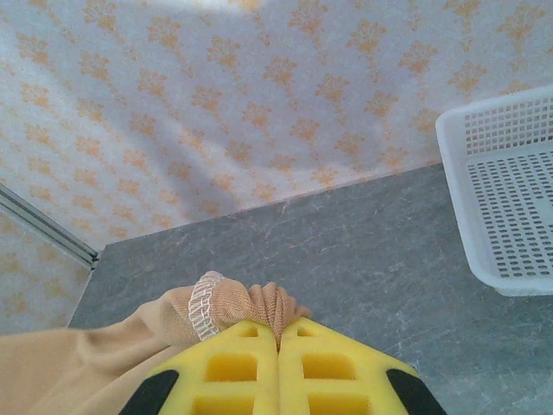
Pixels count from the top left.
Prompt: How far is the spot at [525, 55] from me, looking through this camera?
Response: Maybe 522 mm.

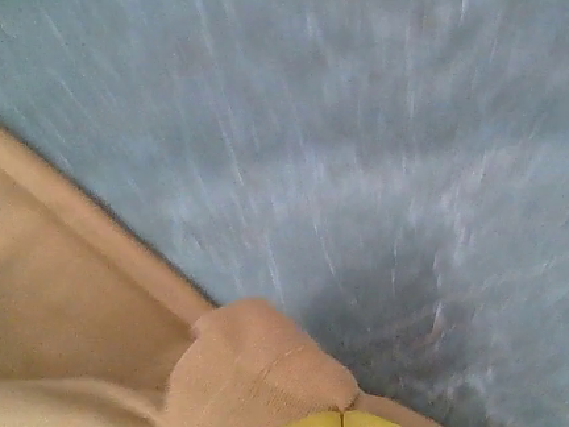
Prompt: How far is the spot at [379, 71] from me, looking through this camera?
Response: Maybe 214 mm.

